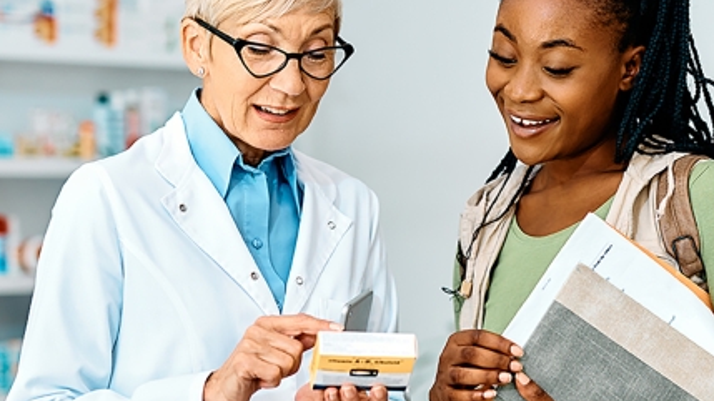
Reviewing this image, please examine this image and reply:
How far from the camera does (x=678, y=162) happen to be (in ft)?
4.56

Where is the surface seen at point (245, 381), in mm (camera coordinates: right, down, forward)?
(-130, 213, 1351)

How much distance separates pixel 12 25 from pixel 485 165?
76.8 inches

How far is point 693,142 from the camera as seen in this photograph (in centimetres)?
148

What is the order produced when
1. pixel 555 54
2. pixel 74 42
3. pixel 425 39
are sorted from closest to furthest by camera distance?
pixel 555 54 < pixel 74 42 < pixel 425 39

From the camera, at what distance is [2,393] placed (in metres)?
3.23

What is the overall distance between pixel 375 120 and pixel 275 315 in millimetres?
2634

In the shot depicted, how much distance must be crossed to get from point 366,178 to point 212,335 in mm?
2583

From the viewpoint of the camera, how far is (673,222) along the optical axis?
4.46ft

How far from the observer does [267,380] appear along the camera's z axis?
132 cm

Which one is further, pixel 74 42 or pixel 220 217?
pixel 74 42

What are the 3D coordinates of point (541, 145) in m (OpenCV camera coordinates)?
(0.24, -0.07, 1.45)

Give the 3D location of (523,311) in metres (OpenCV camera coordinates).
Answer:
(0.20, 0.14, 1.39)

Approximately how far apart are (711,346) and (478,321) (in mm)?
337

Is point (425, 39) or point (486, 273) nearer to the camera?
point (486, 273)

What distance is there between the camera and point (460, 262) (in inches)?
64.1

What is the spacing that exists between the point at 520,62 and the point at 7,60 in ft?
7.55

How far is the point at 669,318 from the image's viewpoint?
1.32m

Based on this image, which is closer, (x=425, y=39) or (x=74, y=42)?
(x=74, y=42)

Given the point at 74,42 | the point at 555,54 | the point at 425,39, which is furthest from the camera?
the point at 425,39

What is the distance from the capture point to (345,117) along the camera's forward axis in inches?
156

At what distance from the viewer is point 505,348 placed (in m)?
1.37

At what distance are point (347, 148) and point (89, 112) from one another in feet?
2.94
